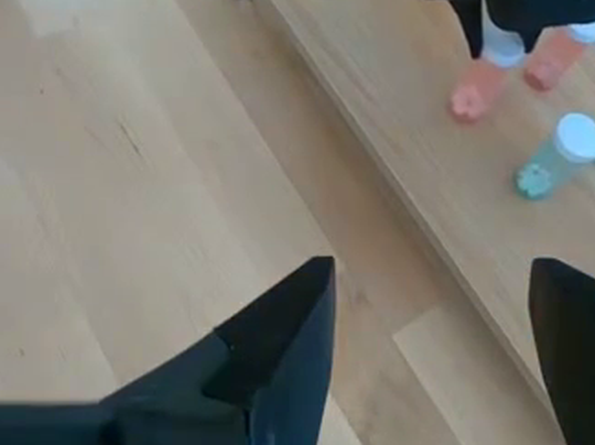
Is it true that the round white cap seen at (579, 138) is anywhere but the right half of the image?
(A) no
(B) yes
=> A
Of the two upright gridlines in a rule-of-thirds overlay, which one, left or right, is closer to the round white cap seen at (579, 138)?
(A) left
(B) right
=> B
